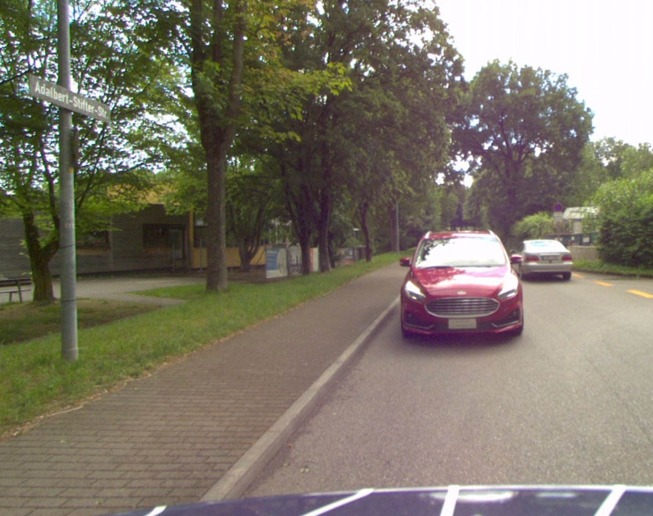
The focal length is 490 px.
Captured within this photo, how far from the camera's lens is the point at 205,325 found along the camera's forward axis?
897cm

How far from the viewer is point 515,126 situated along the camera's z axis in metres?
44.4

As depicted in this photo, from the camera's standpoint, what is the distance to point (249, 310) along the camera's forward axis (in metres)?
10.3

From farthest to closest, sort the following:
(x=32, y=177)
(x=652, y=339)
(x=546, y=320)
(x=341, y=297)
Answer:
(x=32, y=177), (x=341, y=297), (x=546, y=320), (x=652, y=339)

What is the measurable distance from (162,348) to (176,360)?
1.17ft

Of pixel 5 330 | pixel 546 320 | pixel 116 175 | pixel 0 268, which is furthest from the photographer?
pixel 0 268

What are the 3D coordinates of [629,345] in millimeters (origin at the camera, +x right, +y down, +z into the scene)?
(4364, 1294, 6275)

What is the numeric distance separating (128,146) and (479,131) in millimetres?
35553

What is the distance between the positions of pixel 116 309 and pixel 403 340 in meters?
13.9

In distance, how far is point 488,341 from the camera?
730 centimetres

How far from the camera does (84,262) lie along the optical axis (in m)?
29.4

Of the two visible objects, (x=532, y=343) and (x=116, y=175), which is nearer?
(x=532, y=343)

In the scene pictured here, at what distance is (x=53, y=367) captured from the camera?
19.4 ft

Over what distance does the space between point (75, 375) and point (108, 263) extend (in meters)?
25.8

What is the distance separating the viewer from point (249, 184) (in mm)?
23120

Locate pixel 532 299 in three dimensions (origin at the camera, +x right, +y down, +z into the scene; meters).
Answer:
(5.21, 1.07, 11.52)

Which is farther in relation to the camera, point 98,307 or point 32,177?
point 98,307

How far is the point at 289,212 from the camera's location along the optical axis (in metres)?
22.3

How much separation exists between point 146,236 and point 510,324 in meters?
32.9

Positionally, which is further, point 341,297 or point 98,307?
point 98,307

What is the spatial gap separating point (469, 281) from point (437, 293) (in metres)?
0.56

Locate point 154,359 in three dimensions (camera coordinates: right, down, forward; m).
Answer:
(-1.92, 1.21, 6.72)

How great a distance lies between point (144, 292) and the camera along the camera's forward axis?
2365cm
